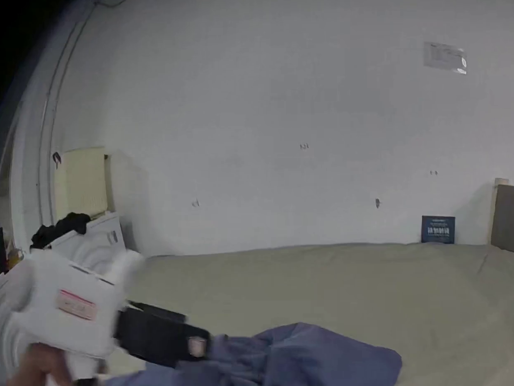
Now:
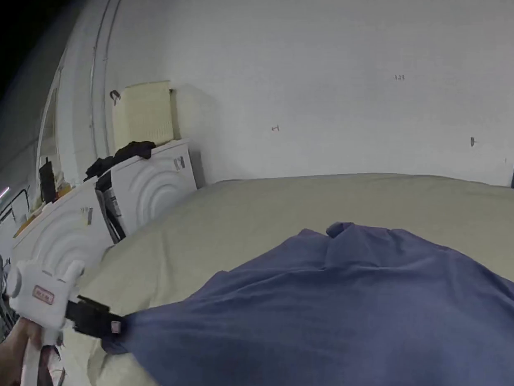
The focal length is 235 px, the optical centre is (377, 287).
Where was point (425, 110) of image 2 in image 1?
[331, 178]
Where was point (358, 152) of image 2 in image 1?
[271, 225]
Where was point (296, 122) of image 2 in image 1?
[214, 197]
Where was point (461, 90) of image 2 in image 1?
[364, 152]
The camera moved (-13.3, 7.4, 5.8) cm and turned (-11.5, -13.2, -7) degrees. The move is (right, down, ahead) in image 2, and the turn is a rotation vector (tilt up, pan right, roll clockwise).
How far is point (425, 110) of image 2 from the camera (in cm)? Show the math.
Same point in image 1: (331, 178)
Lens distortion: too large to triangulate
Depth by eye ≈ 84.2 cm
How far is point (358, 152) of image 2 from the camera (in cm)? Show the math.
Same point in image 1: (271, 225)
Lens distortion: too large to triangulate
Depth by eye ≈ 101.4 cm
